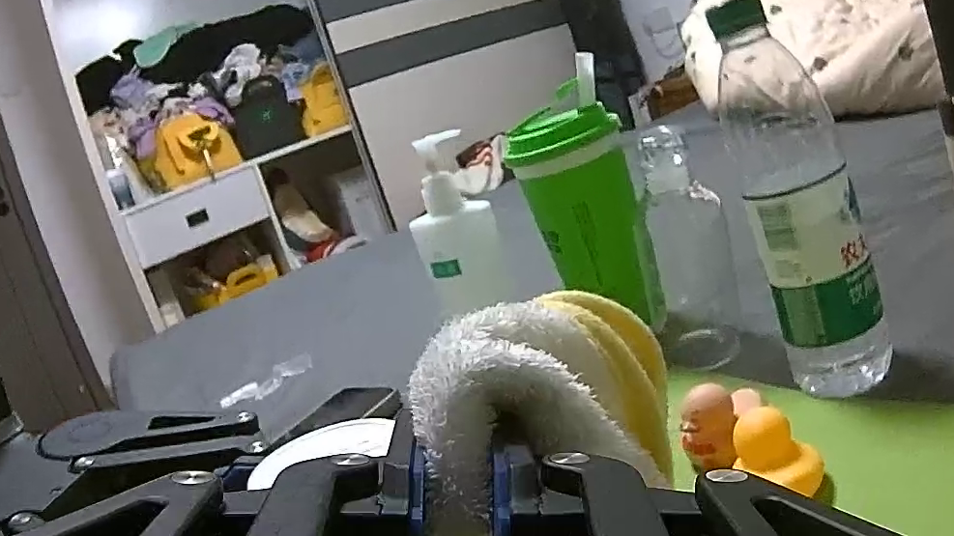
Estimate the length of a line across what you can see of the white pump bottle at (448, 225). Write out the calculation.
Real span ≈ 6.1 cm
Edges: (412, 239), (491, 209)
Span in the image = √((491 - 412)² + (239 - 209)²) = 85 px
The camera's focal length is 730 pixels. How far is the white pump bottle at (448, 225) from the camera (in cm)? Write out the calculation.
Distance = focal length · real span / span in the image = 730 · 6.1 / 85 = 52.4 cm
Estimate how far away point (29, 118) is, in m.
2.346
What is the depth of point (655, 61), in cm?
276.2
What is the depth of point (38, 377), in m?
2.456
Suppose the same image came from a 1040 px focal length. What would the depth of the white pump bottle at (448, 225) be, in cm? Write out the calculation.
Distance = focal length · real span / span in the image = 1040 · 6.1 / 85 = 74.6 cm
